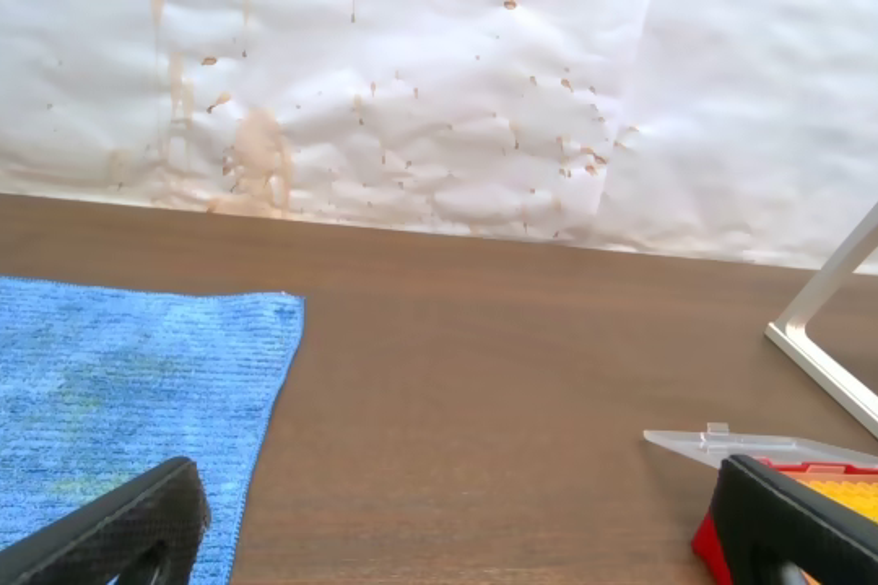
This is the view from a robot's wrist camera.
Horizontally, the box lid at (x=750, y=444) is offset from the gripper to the right.
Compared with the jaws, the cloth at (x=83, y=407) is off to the left.
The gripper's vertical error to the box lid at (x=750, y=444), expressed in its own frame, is 18.6 cm down.
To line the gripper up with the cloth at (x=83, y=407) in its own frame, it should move 22.9 cm left and 12.7 cm down.
